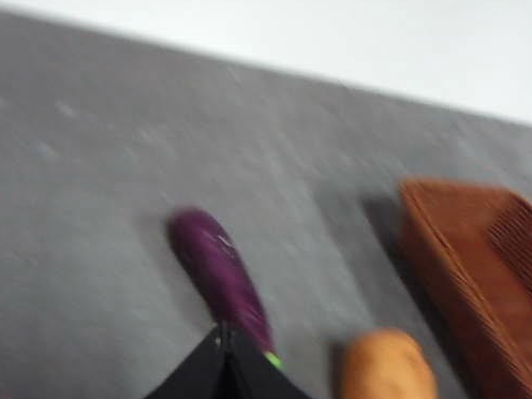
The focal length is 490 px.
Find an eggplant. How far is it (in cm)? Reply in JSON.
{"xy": [219, 278], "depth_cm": 36.4}
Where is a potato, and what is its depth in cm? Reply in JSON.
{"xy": [389, 382], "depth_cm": 32.4}
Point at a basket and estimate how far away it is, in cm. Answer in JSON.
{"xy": [475, 297], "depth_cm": 41.3}
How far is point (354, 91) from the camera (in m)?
0.788
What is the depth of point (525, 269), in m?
0.547
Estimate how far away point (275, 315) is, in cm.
39.9
